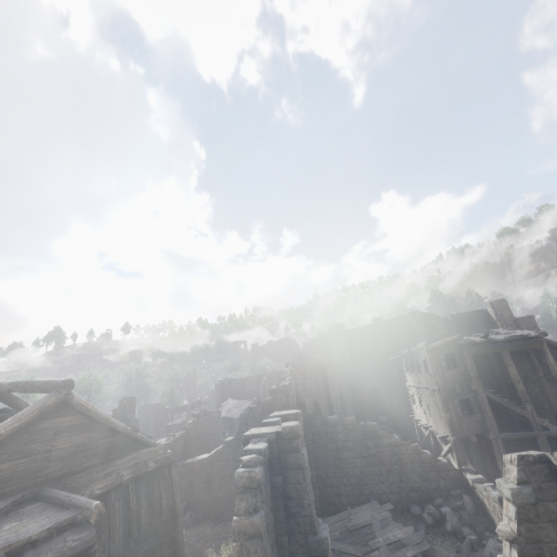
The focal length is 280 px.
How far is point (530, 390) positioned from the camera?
18.8 metres

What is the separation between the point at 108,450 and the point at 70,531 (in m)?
3.42

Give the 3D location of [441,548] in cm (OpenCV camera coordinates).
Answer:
(751, 1244, 1282)

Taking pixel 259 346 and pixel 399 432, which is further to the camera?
pixel 259 346

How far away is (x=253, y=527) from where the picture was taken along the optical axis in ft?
24.8

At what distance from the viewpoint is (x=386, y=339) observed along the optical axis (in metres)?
34.0

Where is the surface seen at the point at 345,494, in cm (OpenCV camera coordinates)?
(409, 1312, 1689)

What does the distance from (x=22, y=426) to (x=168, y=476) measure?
20.0ft

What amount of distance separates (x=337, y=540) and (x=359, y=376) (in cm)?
2263

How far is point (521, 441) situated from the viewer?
17859 mm

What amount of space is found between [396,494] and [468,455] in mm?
7875

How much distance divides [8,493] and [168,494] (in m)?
5.59

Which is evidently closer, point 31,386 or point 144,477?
point 31,386

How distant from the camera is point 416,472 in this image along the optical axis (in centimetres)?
1656

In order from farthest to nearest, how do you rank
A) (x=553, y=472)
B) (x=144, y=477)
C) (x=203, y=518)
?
(x=203, y=518), (x=144, y=477), (x=553, y=472)

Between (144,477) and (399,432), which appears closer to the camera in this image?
(144,477)

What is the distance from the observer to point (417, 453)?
16.9 m

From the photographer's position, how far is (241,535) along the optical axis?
7.55 m

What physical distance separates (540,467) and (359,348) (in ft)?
88.9

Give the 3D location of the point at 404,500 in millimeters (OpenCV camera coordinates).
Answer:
(7324, 12950, 16219)

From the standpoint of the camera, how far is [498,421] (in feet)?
60.8

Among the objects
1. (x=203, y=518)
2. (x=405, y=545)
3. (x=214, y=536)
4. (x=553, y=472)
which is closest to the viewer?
(x=553, y=472)

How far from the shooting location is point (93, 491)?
8.84m
